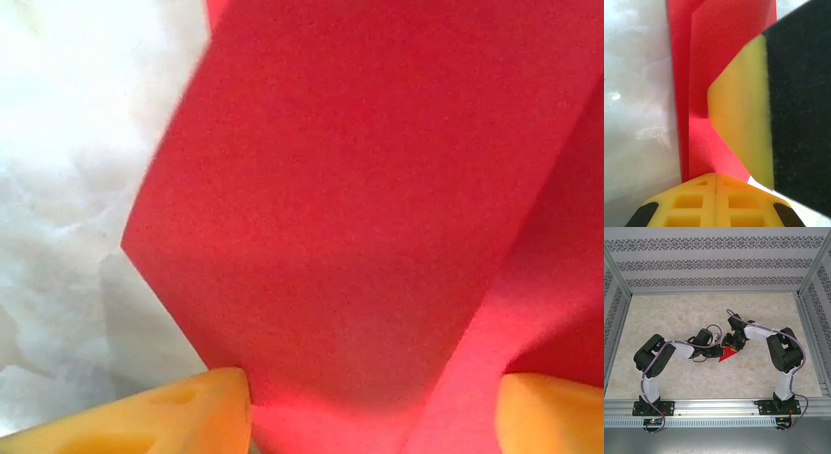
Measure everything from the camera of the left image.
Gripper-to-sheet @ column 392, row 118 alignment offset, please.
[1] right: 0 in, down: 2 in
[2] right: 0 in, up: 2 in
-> [2]
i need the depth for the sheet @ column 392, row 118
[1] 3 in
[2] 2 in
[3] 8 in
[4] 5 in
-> [1]
